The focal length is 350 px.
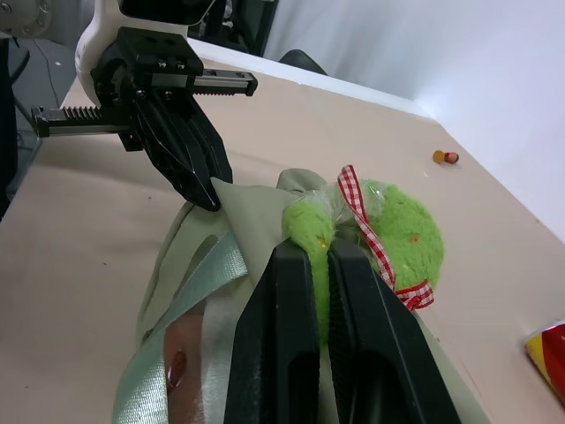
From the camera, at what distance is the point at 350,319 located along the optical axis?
6.5 cm

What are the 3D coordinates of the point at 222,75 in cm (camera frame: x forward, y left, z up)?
(20.3, 3.1, 7.9)

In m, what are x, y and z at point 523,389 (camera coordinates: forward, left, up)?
(0.311, -0.224, -0.161)

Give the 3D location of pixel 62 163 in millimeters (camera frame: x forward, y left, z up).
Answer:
(320, 197, 44)

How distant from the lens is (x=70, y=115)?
17.3 centimetres

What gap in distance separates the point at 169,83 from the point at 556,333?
1.267ft

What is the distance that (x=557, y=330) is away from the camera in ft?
1.041

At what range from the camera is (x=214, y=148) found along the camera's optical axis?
17.7cm

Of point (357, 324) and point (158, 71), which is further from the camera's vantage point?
point (158, 71)

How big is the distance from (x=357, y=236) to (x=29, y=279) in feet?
0.769

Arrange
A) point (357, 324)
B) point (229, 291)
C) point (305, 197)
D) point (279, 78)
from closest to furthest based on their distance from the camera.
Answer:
1. point (357, 324)
2. point (305, 197)
3. point (229, 291)
4. point (279, 78)

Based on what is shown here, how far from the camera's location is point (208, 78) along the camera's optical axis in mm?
197

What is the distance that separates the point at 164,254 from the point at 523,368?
0.355 m

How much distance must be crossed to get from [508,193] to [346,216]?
68.4cm

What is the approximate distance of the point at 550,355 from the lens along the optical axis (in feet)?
1.032

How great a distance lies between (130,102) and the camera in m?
0.183

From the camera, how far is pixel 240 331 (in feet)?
0.220

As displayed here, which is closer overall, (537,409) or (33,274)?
(33,274)

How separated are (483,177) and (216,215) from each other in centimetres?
66.7

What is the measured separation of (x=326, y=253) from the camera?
0.282 ft

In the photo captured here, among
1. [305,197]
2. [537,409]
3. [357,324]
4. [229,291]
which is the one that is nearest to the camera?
[357,324]

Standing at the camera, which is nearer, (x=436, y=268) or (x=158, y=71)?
(x=436, y=268)

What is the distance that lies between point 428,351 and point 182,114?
0.167 m
